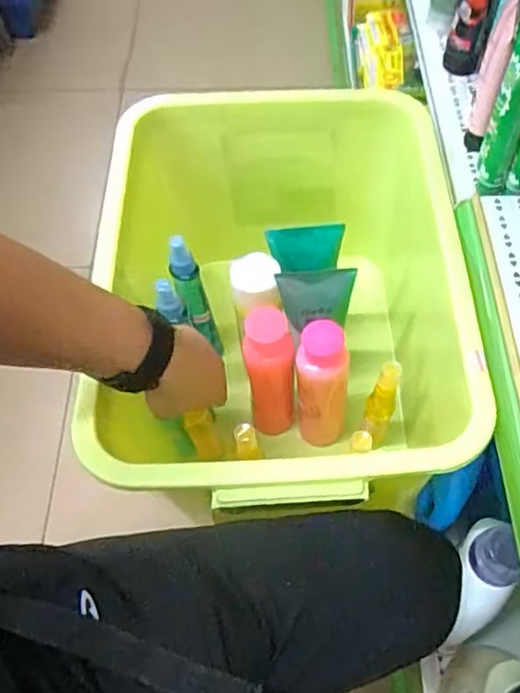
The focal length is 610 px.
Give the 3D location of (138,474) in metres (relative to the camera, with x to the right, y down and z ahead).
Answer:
(-0.101, 0.108, 0.519)

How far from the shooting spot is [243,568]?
17.96 inches

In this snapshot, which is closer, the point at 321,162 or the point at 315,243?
the point at 315,243

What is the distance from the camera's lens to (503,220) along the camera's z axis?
24.73 inches

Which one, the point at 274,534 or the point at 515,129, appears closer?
the point at 274,534

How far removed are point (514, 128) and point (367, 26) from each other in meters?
0.965

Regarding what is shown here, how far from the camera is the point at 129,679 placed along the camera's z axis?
391 millimetres

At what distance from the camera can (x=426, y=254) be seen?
908mm

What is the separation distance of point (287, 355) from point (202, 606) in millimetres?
298

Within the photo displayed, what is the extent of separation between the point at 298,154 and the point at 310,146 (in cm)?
2.1

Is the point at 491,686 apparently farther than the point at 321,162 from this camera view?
No

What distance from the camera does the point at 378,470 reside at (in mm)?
500

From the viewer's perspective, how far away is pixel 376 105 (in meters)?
0.753

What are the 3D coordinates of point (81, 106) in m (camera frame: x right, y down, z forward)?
(-0.486, -0.660, 1.788)

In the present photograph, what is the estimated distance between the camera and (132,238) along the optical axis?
943 millimetres

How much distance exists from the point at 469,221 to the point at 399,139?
0.212 meters

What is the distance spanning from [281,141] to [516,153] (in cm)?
30.4

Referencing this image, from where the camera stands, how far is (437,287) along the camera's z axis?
878mm

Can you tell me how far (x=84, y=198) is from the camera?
2.065m

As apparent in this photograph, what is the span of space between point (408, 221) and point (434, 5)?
0.289 metres

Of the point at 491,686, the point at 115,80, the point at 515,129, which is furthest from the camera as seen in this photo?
the point at 115,80

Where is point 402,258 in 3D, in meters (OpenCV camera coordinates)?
(0.221, -0.135, 0.927)

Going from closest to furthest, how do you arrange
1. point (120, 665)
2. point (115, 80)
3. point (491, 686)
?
point (120, 665) < point (491, 686) < point (115, 80)
